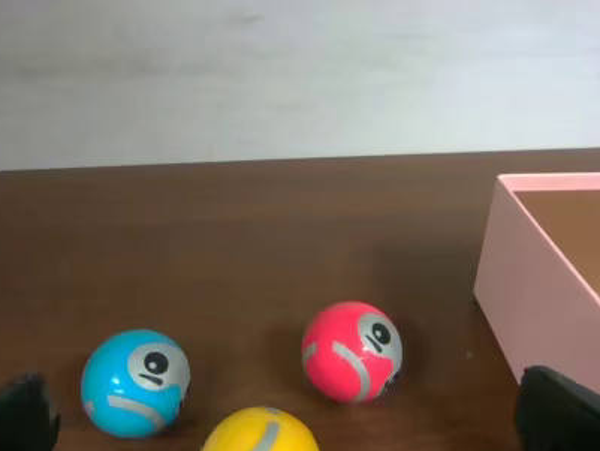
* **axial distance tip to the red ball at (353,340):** 14.2 centimeters
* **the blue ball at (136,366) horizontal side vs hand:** left
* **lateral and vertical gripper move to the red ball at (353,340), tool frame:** right by 3.6 centimeters / down by 10.5 centimeters
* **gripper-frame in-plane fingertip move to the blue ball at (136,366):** left by 8.0 centimeters / down by 10.6 centimeters
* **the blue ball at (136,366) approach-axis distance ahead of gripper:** 12.3 centimeters
